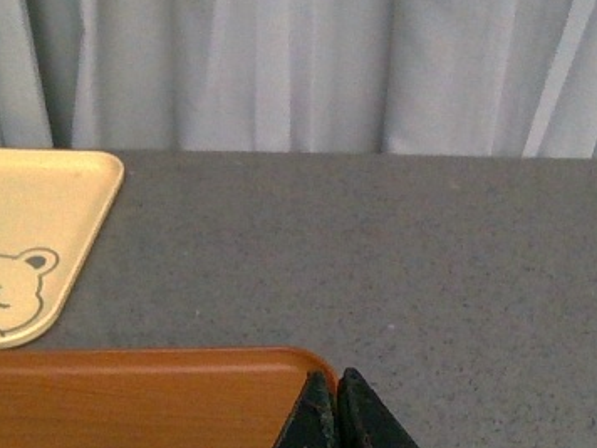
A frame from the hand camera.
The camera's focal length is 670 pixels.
Please tell me whether the point at (46,411) or the point at (84,317) is farther from the camera.
The point at (84,317).
Which of the point at (435,84) and the point at (312,281) is at the front, depth-wise?
The point at (312,281).
please estimate depth for the point at (222,351)
389 mm.
Depth of the point at (497,188) from the viewer?
566 mm.
How far is the point at (497,188) to the point at (376,165)?
105 mm.
The point at (376,165): more than 300 mm from the lens or not? Yes or no?
Yes.
